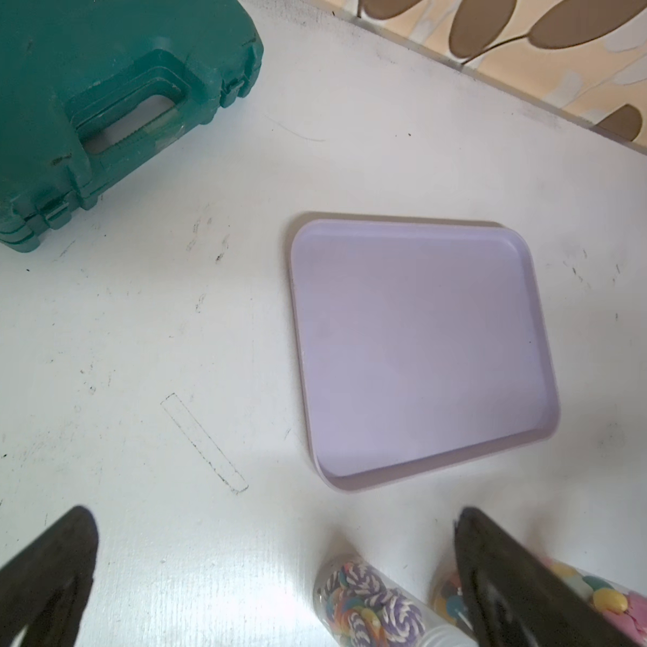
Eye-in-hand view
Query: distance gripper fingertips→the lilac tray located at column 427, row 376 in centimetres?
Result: 29.5
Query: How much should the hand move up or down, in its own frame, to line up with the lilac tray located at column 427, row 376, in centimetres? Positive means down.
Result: 11.5
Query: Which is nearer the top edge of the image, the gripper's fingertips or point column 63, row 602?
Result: the gripper's fingertips
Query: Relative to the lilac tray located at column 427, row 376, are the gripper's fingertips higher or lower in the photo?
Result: lower
